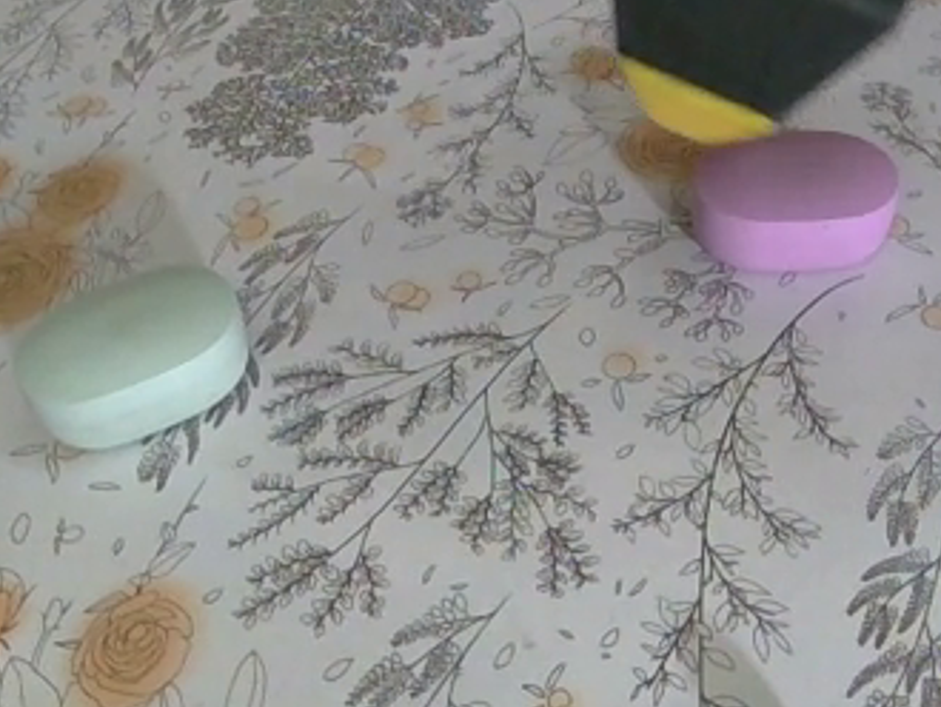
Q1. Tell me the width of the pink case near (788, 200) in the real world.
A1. About 56mm

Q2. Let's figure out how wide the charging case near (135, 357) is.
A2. About 57mm

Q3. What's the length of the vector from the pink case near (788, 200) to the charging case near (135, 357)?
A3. About 181mm

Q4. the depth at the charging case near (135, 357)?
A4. About 285mm

